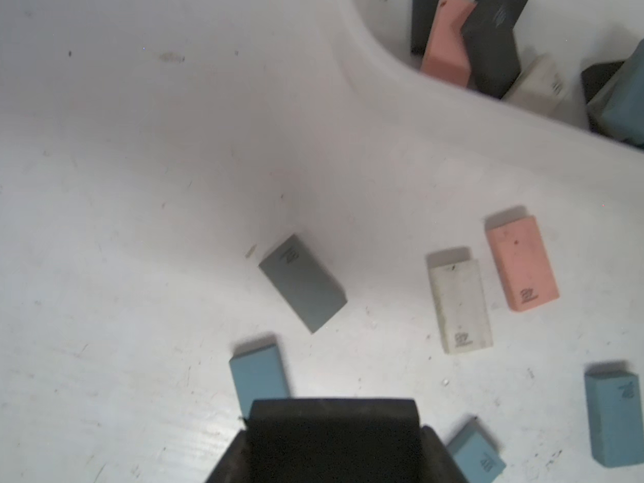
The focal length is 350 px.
Operator: If a detector's box slid from the black eraser onto the loose erasers by mistake, did it slide right or left?
Robot: Right.
Operator: If the black eraser were exchanged with the loose erasers, would the black eraser have to travel leftward in the camera's view?
Robot: No.
